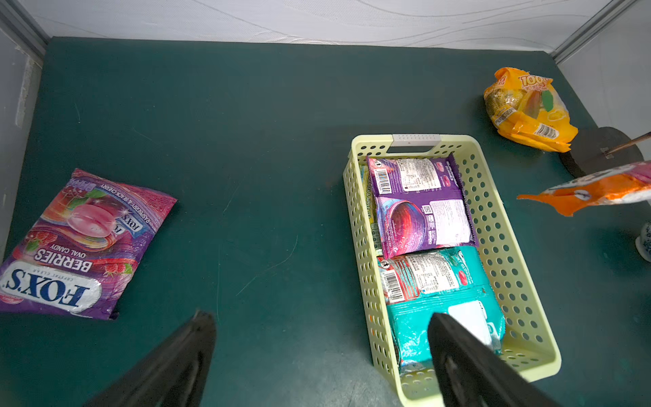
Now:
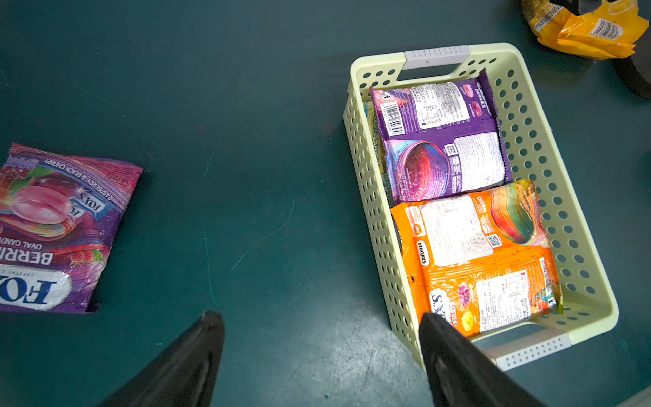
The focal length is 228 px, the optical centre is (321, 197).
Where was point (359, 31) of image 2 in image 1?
[360, 110]
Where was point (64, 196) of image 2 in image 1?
[111, 216]
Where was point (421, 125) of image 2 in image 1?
[404, 188]
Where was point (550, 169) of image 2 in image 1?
[503, 233]
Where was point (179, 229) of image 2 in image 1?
[198, 253]
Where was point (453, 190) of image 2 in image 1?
[429, 242]
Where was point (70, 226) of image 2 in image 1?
[111, 241]
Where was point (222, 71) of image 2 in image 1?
[250, 129]
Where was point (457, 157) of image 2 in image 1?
[432, 215]
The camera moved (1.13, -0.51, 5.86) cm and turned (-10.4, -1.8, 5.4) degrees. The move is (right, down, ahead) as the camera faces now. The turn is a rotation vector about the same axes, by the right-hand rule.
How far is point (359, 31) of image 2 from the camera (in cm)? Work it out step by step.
Match in image 1: (360, 110)
Lens distortion: small, but non-square pixels can throw off triangulation
Depth by eye ~ 33.9 cm
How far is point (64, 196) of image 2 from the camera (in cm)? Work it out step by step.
Match in image 1: (111, 216)
Lens distortion: small
With the camera's turn undone = (111, 216) rotated by (10.4, 1.8, -5.4) degrees = (126, 193)
Parallax in x = 126 - 64 = 62 px
Pixels from centre = 126 - 321 = -195 px
Depth = (focal length * move right - pixels from centre * move ahead) / parallax = (228 * 1.13 - (-195) * 5.86) / 62 = (257.64 - (-1142.7)) / 62 = 1400.34 / 62 = 22.6 cm
